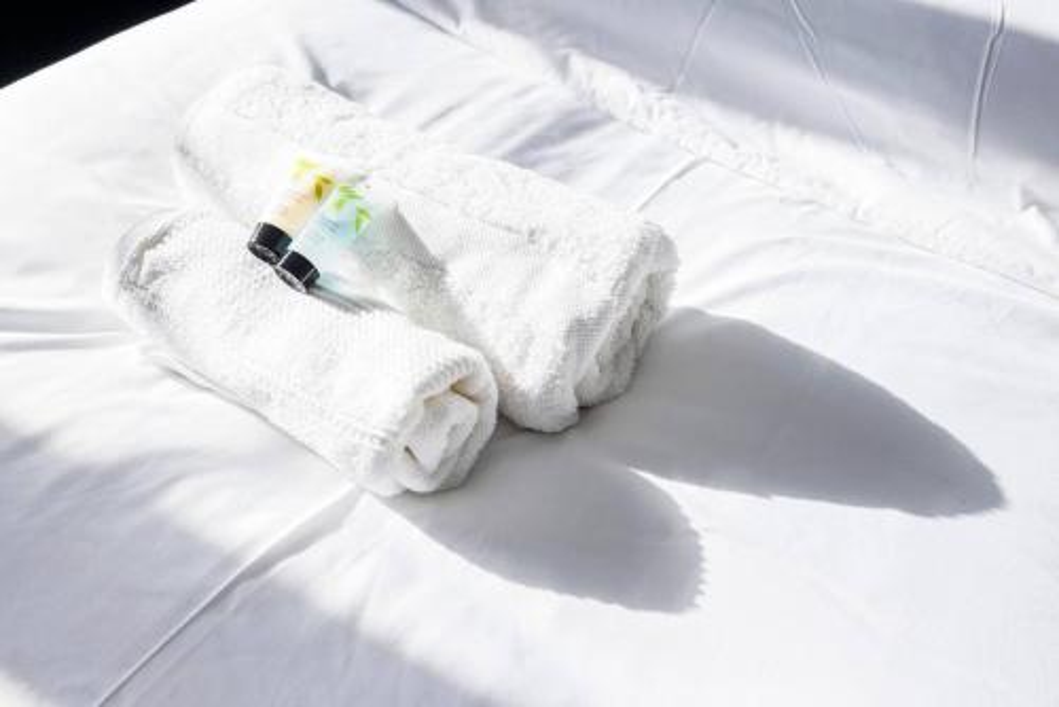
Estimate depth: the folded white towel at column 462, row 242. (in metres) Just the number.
0.998
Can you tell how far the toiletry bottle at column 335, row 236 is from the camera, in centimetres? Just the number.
98.1
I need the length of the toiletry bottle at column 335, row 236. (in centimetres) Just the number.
8.5
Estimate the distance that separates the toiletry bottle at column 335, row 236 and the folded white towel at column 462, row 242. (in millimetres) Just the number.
83
